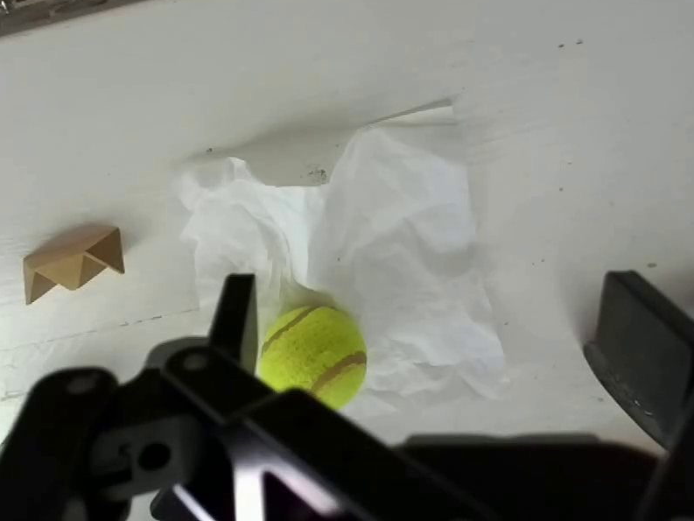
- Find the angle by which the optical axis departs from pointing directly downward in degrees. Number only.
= 30
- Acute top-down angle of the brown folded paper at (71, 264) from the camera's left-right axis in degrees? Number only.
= 18
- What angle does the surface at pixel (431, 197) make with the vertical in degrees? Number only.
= 84
